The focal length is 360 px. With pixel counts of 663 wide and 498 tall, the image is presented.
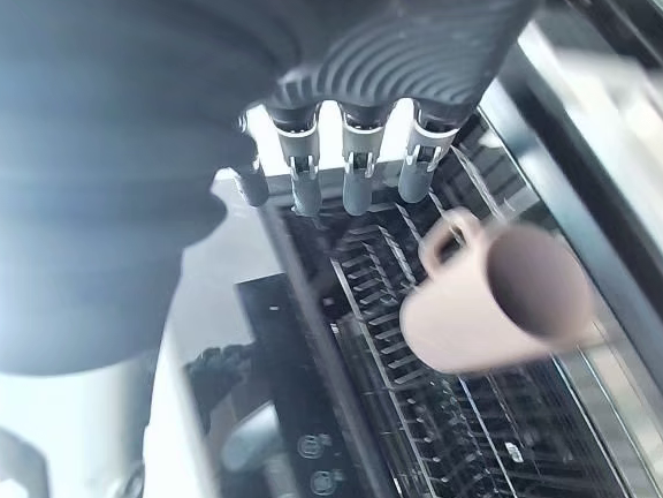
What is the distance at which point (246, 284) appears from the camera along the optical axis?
30.6cm

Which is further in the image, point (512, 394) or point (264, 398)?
point (512, 394)

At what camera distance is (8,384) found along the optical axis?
0.096m

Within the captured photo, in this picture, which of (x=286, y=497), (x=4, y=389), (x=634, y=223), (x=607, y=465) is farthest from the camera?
(x=607, y=465)

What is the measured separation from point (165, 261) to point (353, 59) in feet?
0.155

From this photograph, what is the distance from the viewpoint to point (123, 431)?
0.408 feet

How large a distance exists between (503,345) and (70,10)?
0.262 meters

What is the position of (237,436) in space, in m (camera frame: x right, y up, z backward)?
(-0.067, -0.134, -0.256)

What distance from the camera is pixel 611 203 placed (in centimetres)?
13.2

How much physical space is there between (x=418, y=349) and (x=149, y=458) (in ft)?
0.684

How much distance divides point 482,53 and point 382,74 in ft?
0.060

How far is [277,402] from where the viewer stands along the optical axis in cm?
27.6

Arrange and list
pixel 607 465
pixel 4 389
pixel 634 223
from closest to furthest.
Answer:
pixel 4 389, pixel 634 223, pixel 607 465

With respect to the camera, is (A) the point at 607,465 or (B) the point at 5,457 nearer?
(B) the point at 5,457

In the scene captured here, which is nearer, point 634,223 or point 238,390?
point 634,223

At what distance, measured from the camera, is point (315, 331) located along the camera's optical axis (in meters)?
0.314

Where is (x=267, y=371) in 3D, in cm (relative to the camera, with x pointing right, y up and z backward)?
(-5.0, -9.7, -28.3)

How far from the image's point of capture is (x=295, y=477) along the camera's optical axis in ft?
0.855

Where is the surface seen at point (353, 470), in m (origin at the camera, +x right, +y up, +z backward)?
(0.017, -0.172, -0.278)

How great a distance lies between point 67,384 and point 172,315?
0.532 feet

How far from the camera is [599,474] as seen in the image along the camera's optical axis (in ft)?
1.207

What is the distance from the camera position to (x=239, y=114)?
5.4 centimetres

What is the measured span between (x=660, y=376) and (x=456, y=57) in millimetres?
127
